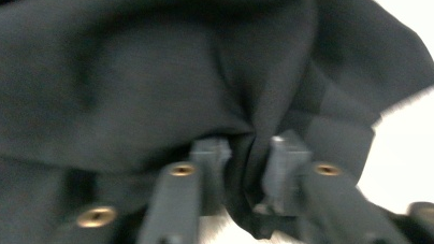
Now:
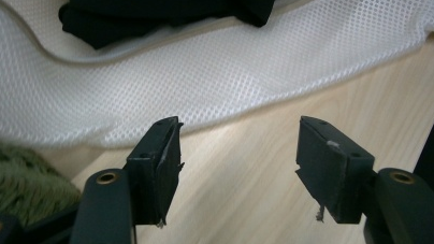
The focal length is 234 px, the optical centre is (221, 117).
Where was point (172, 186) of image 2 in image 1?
on the gripper
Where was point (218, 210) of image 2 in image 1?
out of view
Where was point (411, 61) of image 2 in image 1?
out of view
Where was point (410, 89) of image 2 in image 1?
out of view
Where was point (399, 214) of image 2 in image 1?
on the gripper
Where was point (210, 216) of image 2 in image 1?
out of view
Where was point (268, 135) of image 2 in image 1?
out of view
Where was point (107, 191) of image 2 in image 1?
on the gripper
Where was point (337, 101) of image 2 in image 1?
out of view
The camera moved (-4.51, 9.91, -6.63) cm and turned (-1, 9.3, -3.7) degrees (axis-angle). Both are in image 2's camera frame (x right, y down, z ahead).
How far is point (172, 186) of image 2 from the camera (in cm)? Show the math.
Match in image 1: it moves with the camera, so can't triangulate
Estimated depth ≈ 8.2 cm
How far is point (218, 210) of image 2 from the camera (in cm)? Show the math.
Match in image 1: out of view, so can't triangulate
Estimated depth ≈ 13.9 cm
